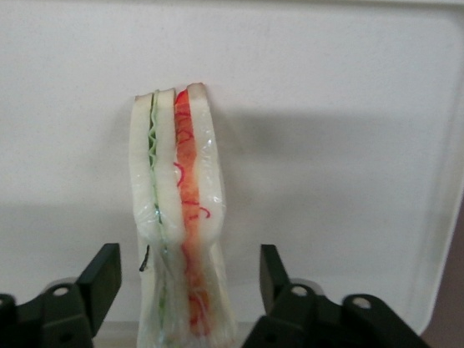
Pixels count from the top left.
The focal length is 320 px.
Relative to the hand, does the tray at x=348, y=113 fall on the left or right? right
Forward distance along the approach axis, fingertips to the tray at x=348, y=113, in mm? 63 mm
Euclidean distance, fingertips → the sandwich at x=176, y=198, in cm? 3.2 cm
